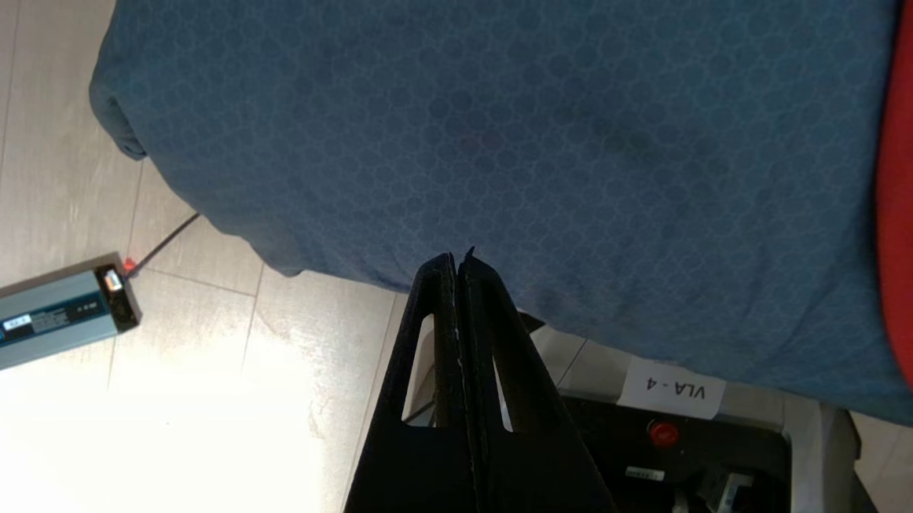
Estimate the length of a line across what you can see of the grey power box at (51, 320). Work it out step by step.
Real size ≈ 10.0 cm
Edges: (40, 284), (61, 351)
Apparent size = √((61 − 40)² + (351 − 284)²) = 70 px
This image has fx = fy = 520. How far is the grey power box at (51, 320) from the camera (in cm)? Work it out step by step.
Distance from the camera = focal length × real size ÷ apparent size = 520 × 10.0 ÷ 70 = 74.3 cm
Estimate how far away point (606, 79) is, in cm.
15.6
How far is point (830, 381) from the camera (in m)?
0.223
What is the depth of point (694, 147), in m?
0.162
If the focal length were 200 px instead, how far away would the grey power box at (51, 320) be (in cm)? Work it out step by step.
Distance from the camera = focal length × real size ÷ apparent size = 200 × 10.0 ÷ 70 = 28.6 cm
